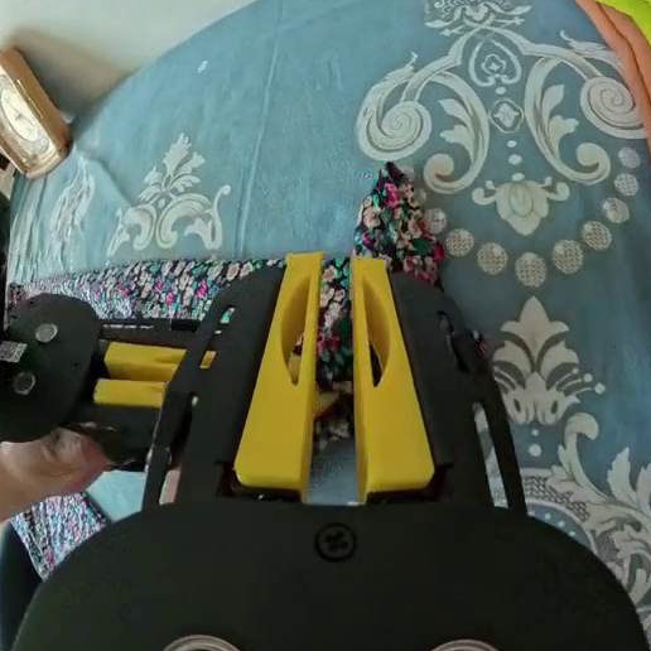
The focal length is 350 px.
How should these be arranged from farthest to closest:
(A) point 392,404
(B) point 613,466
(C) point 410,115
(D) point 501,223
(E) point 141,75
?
1. (E) point 141,75
2. (C) point 410,115
3. (D) point 501,223
4. (B) point 613,466
5. (A) point 392,404

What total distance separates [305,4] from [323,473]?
543mm

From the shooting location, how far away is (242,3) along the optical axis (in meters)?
0.428

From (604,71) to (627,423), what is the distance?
0.830 ft

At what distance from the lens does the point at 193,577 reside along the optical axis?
45mm

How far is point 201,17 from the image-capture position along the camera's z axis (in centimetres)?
46.1

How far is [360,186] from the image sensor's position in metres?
0.263

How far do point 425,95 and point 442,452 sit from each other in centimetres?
28.7

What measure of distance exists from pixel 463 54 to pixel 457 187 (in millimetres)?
139

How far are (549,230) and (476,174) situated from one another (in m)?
0.065

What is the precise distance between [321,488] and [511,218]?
0.220 meters

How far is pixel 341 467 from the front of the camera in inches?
9.03

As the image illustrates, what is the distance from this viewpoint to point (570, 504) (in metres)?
0.158

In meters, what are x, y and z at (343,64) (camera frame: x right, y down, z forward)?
(0.017, -0.262, 0.295)

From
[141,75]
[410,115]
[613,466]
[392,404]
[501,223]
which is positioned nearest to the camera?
[392,404]

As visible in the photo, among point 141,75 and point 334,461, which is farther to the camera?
point 141,75

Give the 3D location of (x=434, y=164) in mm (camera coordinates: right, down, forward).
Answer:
(81, -116, 234)

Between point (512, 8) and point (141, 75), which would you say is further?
point (141, 75)

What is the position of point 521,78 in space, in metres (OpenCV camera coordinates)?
(0.155, -0.188, 0.206)

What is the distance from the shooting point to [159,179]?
421 millimetres

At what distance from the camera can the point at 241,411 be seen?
2.89 inches

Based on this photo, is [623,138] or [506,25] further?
[506,25]

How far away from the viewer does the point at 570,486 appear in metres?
0.160
